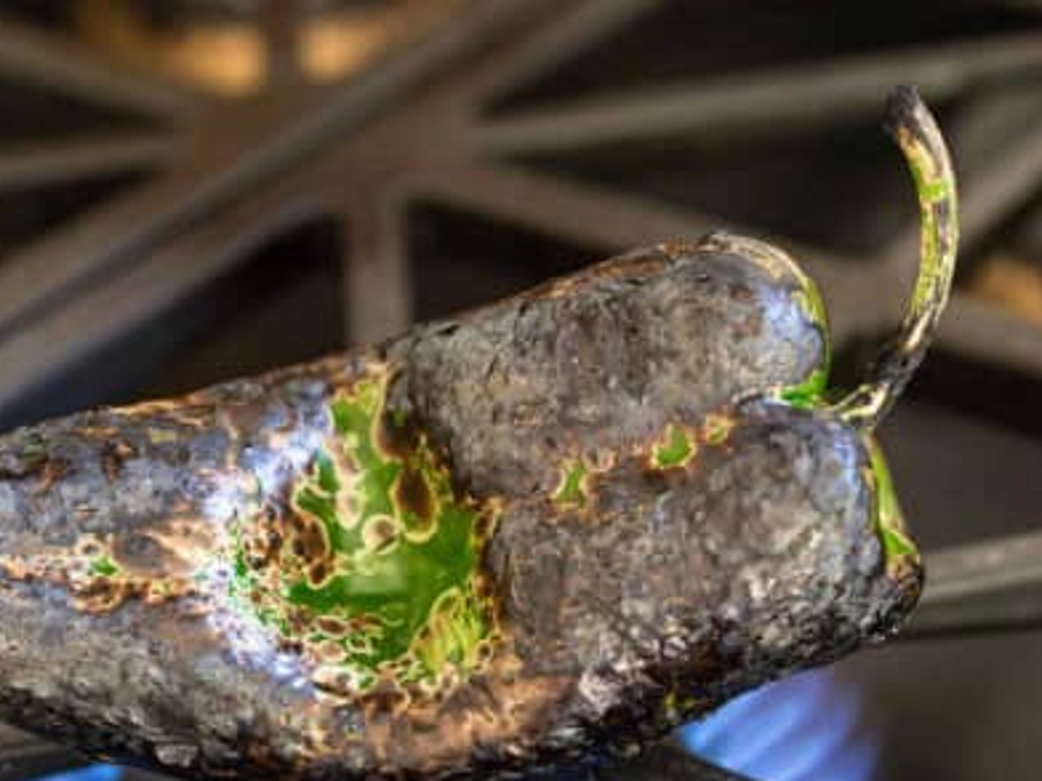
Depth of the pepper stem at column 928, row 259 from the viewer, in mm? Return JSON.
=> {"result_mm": 397}
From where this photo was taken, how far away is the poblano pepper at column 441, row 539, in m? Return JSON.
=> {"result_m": 0.402}
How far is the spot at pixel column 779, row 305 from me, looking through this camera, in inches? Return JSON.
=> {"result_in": 15.2}
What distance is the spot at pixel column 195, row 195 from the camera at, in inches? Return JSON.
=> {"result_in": 21.2}
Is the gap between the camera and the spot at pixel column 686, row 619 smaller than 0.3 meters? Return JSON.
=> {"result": false}
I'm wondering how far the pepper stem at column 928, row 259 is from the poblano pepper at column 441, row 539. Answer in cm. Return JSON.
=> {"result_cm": 6.8}
